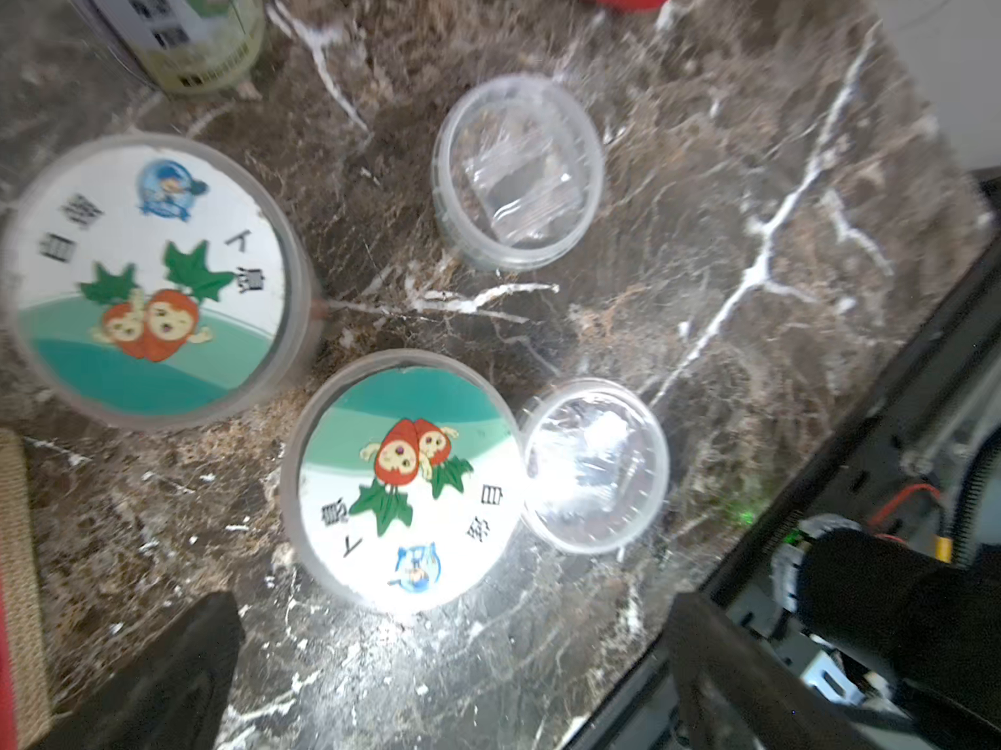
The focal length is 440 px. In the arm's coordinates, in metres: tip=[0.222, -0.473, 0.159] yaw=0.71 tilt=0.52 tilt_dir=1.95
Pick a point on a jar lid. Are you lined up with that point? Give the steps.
Jar lid: pixel (403, 457)
Going straight down, the gripper lands at: (424, 531)
Offset right in the picture ~ -0.007 m
Offset up in the picture ~ 0.024 m
Picture right, in the arm's axes = (cos(yaw), sin(yaw)) = (cos(0.71), sin(0.71)) = (0.758, 0.652)
Picture up, in the arm's axes = (-sin(yaw), cos(yaw)) = (-0.652, 0.758)
Move = offset right * picture right + offset up * picture up = -0.007 * (0.758, 0.652) + 0.024 * (-0.652, 0.758) = (-0.021, 0.014) m
New position = tip + move = (0.222, -0.473) + (-0.021, 0.014) = (0.201, -0.459) m
Distance to move = sqrt((-0.021)**2 + 0.014**2) = 0.025 m
Lined up (within 0.02 m)? 0.025 >= 0.02, so no
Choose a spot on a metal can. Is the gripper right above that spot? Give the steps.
Metal can: pixel (181, 29)
Going straight down, the gripper lands at: (424, 531)
Offset right in the picture ~ -0.091 m
Offset up in the picture ~ 0.177 m
Picture right, in the arm's axes = (cos(yaw), sin(yaw)) = (cos(0.71), sin(0.71)) = (0.758, 0.652)
Picture up, in the arm's axes = (-sin(yaw), cos(yaw)) = (-0.652, 0.758)
Move = offset right * picture right + offset up * picture up = -0.091 * (0.758, 0.652) + 0.177 * (-0.652, 0.758) = (-0.184, 0.075) m
New position = tip + move = (0.222, -0.473) + (-0.184, 0.075) = (0.038, -0.398) m
Distance to move = sqrt((-0.184)**2 + 0.075**2) = 0.199 m
Lined up (within 0.02 m)? 0.199 >= 0.02, so no
